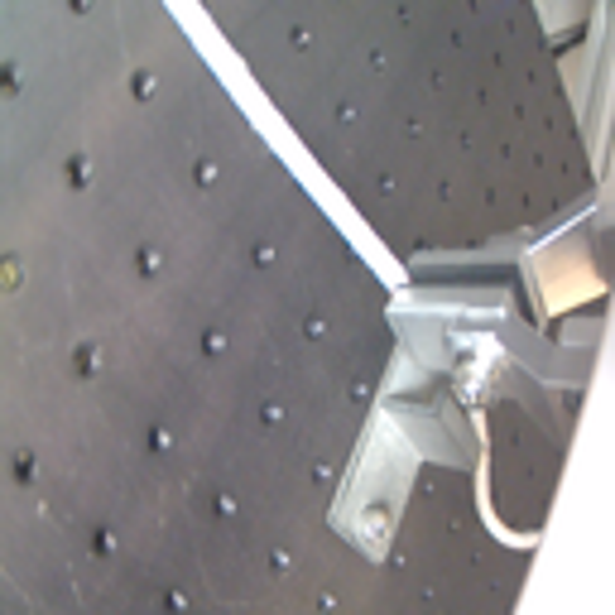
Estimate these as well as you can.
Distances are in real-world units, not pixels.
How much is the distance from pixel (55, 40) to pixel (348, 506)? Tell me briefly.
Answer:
Around 13.7 centimetres.
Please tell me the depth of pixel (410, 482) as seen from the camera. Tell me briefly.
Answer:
Somewhere near 18.3 centimetres.
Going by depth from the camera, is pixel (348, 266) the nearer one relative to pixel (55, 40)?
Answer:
no
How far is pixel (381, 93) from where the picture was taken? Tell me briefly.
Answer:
17.8 centimetres, roughly.
